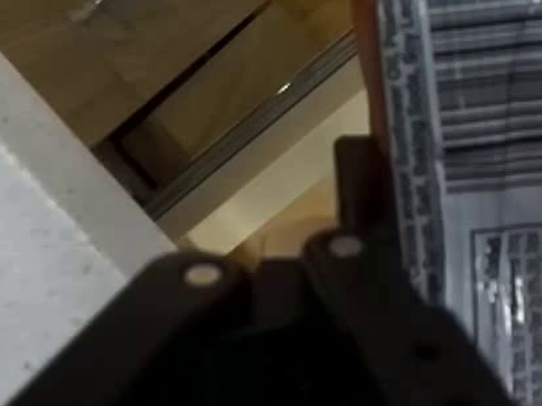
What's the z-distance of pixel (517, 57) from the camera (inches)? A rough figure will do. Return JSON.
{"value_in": 6}

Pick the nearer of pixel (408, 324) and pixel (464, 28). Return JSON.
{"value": "pixel (408, 324)"}

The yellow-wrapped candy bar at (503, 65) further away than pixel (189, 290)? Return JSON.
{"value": true}

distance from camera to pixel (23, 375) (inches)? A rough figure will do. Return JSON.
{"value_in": 9}

